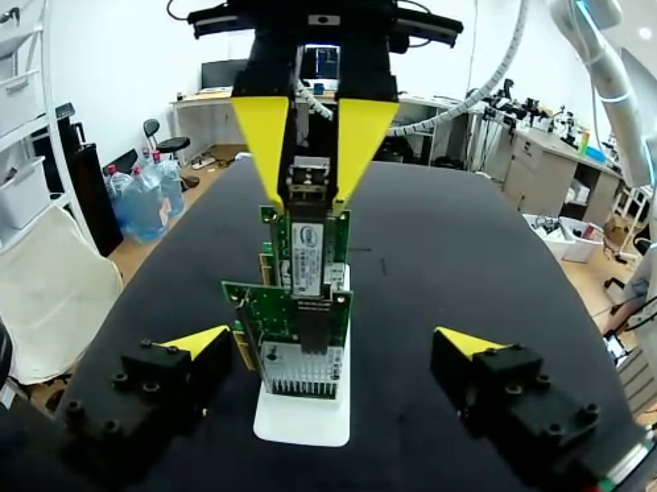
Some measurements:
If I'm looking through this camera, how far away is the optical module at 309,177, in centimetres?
Close to 10.1 cm.

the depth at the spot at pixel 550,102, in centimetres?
Approximately 206.9 cm.

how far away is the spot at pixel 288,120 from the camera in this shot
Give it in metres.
Its depth is about 0.107 m.

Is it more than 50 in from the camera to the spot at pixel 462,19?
Yes

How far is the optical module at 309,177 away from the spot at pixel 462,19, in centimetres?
I get 332.7 cm.

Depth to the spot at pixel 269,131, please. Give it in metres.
That's 0.105 m.

